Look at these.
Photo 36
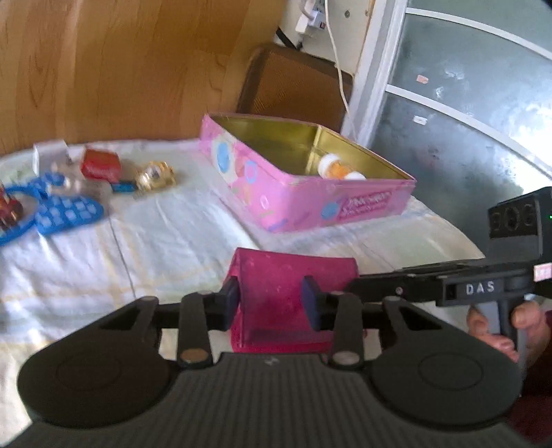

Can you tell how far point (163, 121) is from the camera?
It's roughly 470 millimetres from the lens.
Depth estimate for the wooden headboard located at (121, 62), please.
Roughly 341 millimetres from the viewpoint.
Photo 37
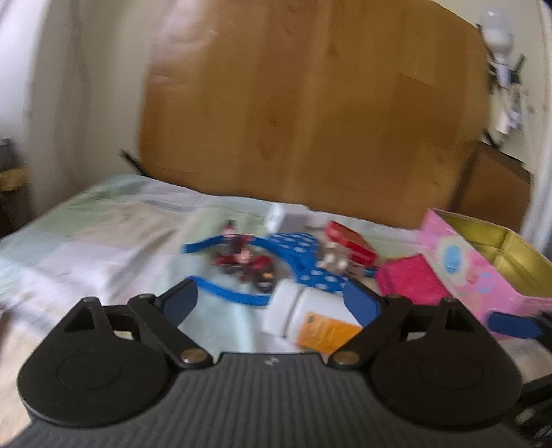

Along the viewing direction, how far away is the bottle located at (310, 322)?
Somewhere near 172 millimetres.
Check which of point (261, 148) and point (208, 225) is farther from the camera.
Point (261, 148) is the farther one.
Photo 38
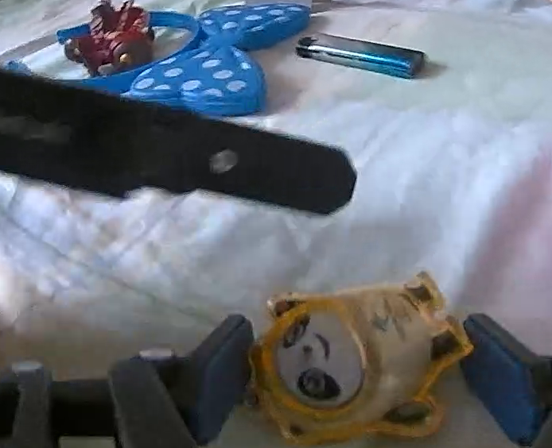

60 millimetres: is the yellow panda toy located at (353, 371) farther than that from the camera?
yes
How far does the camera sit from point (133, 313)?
Somewhere near 193 millimetres.
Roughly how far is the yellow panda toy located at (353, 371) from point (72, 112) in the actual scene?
Around 76 millimetres, point to point.
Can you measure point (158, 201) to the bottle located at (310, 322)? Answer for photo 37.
Around 357 millimetres, point to point.
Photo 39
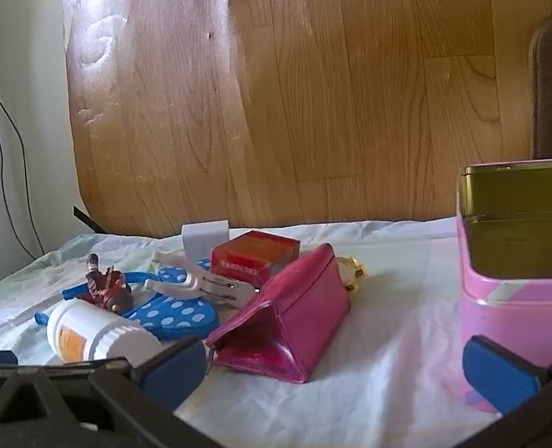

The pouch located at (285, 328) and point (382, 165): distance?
That's roughly 329 millimetres.
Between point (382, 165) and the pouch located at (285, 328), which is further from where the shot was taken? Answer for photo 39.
Probably point (382, 165).
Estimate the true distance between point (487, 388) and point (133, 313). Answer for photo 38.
roughly 120 millimetres
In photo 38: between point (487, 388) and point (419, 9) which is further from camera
I think point (419, 9).
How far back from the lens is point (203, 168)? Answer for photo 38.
About 125 millimetres.
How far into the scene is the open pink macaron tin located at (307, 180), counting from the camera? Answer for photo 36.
Depth: 264 millimetres.
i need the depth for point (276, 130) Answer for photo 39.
520 millimetres from the camera.
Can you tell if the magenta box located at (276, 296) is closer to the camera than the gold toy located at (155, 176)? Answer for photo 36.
yes
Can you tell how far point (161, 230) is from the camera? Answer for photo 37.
333 millimetres.
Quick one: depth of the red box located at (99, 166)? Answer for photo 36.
I'd say 259 millimetres.
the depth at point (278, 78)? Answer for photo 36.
Estimated at 532 millimetres.
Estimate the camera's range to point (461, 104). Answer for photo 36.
Somewhere near 456 millimetres.
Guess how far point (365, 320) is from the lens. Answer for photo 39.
About 271 millimetres from the camera.
